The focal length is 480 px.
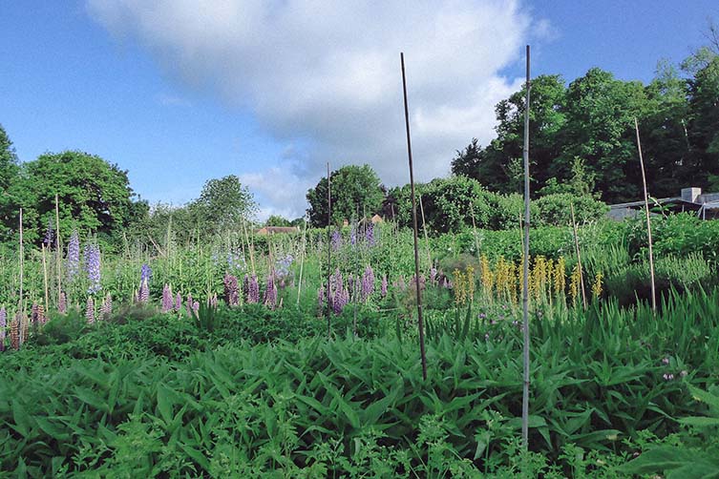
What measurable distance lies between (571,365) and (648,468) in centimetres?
113

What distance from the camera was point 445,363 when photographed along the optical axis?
254 centimetres

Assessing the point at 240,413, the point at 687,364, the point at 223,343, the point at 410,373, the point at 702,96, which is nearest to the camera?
the point at 240,413

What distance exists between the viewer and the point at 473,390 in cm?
227

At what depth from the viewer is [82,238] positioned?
112 ft

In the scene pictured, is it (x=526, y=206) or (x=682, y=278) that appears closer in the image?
(x=526, y=206)

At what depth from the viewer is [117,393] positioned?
2.27 meters

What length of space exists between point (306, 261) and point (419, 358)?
873 centimetres

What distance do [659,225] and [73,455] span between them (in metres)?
9.10

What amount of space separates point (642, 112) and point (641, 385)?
41.4m

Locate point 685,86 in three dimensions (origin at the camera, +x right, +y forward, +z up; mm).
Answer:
(25255, 36938, 11887)

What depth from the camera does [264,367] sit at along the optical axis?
7.80 feet

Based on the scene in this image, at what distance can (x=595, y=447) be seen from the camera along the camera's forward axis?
2150 mm

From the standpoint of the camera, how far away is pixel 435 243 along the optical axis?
496 inches

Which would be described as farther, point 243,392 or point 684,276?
point 684,276

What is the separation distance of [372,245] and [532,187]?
34.4m

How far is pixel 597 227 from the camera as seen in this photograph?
11.0 meters

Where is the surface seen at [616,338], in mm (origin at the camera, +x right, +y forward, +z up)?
(1555, 2883, -598)

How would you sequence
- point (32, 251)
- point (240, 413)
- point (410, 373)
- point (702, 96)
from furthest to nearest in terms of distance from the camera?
point (702, 96)
point (32, 251)
point (410, 373)
point (240, 413)

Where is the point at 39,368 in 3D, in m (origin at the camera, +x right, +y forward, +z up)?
(-1.95, 2.90, -0.79)

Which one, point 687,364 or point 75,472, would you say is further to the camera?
point 687,364

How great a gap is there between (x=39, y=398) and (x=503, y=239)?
10.2 metres

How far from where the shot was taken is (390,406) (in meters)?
2.17
